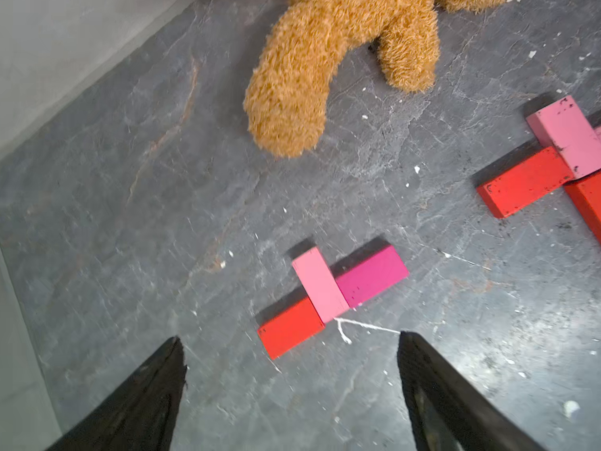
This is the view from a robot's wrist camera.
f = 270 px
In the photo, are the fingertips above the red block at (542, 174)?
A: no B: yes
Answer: A
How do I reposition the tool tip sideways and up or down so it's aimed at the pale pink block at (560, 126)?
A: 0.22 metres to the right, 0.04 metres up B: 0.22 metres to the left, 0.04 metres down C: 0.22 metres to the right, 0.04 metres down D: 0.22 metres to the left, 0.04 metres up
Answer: A
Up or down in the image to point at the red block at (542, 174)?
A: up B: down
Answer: A
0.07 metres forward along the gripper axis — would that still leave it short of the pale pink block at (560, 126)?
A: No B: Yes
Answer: B
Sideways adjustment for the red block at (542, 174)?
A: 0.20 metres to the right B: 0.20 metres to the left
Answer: A
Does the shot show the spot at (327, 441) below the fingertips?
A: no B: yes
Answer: B
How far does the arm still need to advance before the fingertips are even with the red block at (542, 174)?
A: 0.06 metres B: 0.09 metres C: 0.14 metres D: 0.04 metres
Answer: C
